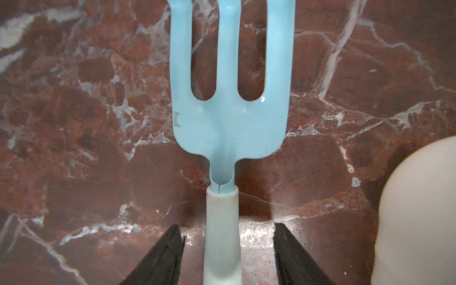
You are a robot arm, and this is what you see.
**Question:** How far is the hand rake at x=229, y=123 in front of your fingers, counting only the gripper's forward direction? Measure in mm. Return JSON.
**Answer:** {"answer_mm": 17}

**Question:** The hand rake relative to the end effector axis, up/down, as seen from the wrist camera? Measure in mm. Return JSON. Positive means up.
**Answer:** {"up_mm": 58}

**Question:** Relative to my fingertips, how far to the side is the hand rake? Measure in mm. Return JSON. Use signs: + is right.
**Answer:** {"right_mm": 1}

